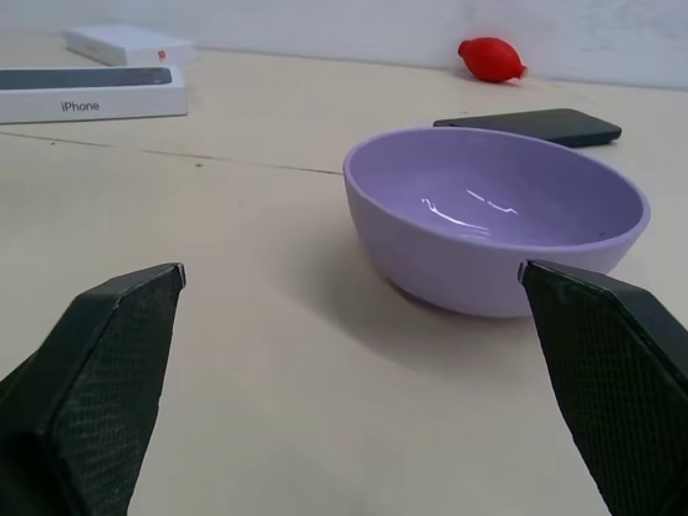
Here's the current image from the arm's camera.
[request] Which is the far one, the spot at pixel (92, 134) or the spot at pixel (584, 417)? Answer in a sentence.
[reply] Depth comparison of the spot at pixel (92, 134) and the spot at pixel (584, 417): the farther is the spot at pixel (92, 134).
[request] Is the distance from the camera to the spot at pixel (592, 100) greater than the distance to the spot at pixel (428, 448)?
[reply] yes
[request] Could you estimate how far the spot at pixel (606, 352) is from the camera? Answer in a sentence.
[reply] The camera is separated from the spot at pixel (606, 352) by 2.9 inches.
